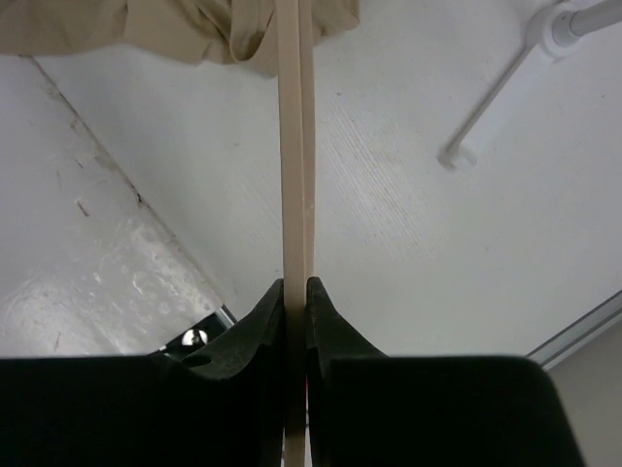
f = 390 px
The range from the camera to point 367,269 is 47.2 cm.
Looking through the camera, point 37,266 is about 40.5 cm away.
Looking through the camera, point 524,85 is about 43.1 cm away.
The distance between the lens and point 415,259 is 47.9 cm.
